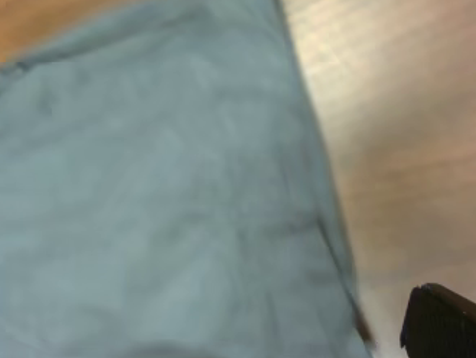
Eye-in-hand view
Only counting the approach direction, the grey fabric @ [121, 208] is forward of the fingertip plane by 23.8 centimetres.
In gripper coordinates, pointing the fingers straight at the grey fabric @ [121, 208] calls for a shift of 5.2 centimetres left and 13.3 centimetres down.
